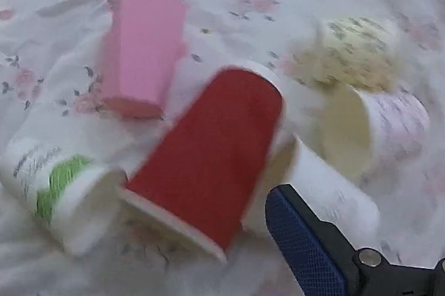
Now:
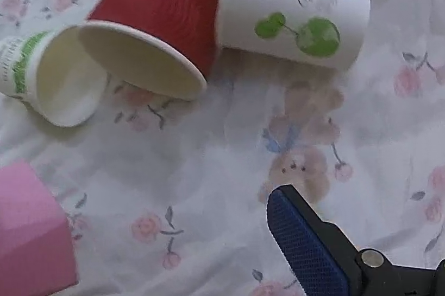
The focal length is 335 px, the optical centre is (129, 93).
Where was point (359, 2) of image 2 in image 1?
[369, 221]
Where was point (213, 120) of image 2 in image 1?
[214, 274]
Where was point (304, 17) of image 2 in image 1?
hidden
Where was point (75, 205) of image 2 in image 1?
out of view
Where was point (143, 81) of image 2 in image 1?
[160, 230]
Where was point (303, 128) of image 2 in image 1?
[286, 295]
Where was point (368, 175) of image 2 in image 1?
out of view
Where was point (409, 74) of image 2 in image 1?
hidden
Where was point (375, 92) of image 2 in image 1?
hidden
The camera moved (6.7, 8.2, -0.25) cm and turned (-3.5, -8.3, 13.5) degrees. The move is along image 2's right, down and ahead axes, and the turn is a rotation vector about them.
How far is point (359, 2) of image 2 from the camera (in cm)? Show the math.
Same point in image 1: (369, 221)
Lens distortion: too large to triangulate
Depth ≈ 14.1 cm
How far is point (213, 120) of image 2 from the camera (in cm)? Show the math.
Same point in image 1: (214, 274)
Lens distortion: too large to triangulate
Depth ≈ 21.3 cm
